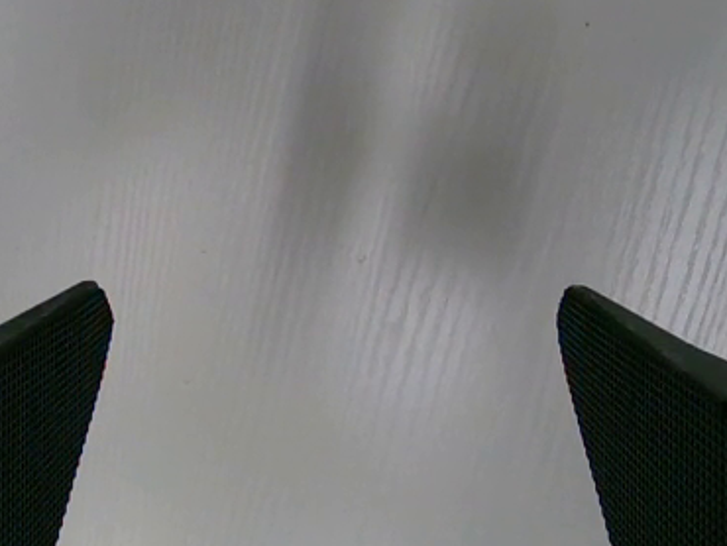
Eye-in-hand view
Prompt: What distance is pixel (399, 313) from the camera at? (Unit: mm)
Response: Maybe 262 mm.

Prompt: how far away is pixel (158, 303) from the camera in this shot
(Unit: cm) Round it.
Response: Depth: 28 cm.

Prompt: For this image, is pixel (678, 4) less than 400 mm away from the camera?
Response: Yes.

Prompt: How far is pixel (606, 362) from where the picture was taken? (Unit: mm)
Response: It's 127 mm away.

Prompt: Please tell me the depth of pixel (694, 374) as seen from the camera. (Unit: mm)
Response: That's 101 mm.

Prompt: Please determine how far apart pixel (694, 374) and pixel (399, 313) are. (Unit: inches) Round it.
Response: Straight line: 6 in.

